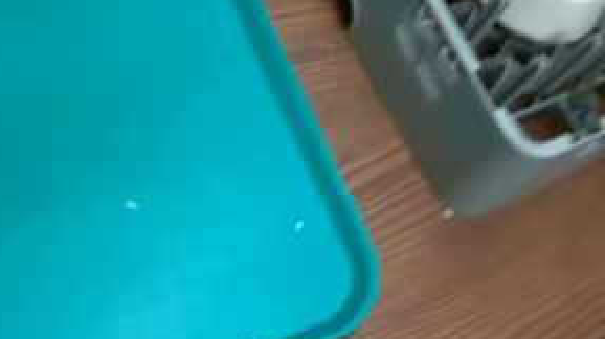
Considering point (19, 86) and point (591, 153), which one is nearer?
point (19, 86)

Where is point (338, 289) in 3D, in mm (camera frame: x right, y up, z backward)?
(24, -81, -457)

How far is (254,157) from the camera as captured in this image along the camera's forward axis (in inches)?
18.81

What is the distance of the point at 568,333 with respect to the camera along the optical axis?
486 mm

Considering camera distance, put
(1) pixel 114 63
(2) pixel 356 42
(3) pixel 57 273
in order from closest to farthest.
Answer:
(3) pixel 57 273 → (1) pixel 114 63 → (2) pixel 356 42

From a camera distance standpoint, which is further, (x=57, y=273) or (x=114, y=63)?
(x=114, y=63)

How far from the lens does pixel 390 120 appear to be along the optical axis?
0.517m

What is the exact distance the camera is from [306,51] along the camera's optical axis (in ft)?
1.716

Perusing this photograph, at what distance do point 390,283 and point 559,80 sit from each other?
20.8 centimetres

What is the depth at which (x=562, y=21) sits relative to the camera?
49.9 cm

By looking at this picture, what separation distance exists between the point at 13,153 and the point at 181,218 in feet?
0.374

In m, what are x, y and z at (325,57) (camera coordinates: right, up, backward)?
(0.018, 0.086, -0.525)

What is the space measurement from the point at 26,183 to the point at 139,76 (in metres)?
0.106

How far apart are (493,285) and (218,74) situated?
25.0 cm

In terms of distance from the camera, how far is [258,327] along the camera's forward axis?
0.434m

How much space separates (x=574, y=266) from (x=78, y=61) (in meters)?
0.392

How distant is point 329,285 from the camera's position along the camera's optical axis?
456mm

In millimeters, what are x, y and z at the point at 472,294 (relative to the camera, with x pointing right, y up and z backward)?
(121, -89, -481)

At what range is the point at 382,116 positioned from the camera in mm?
517

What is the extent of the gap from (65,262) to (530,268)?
1.063 feet

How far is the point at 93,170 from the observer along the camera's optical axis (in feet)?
1.471

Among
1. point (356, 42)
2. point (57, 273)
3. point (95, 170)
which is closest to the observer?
point (57, 273)
